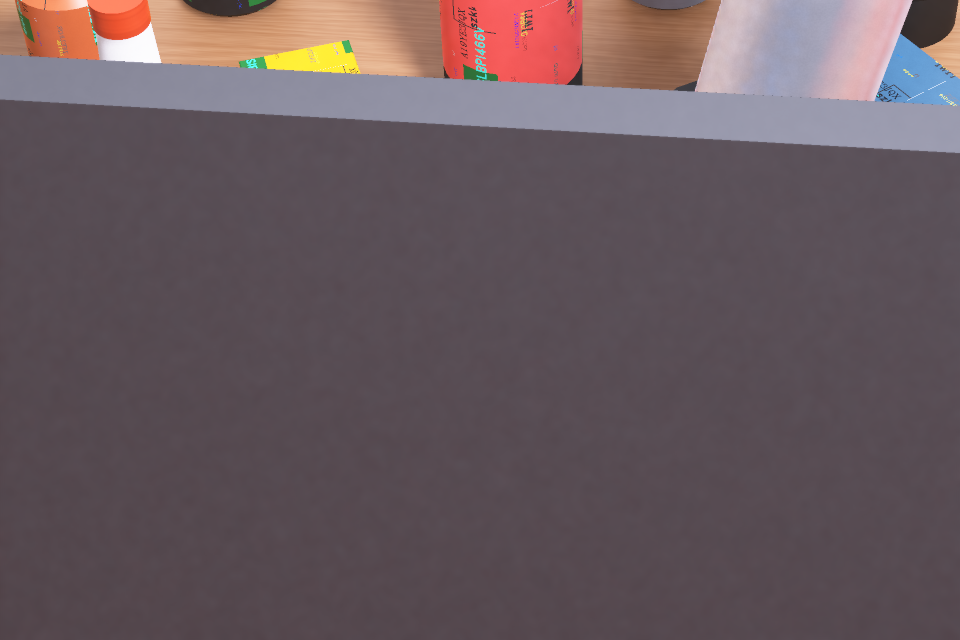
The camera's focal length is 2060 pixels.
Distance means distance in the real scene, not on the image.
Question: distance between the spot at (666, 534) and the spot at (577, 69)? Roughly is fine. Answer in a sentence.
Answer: That's roughly 0.6 m.

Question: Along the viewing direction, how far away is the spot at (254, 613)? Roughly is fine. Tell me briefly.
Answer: 0.8 m, roughly.

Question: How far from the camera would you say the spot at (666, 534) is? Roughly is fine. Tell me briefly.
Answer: Somewhere near 0.7 m.

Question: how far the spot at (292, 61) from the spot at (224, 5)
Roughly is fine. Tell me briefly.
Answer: 0.1 m or so.

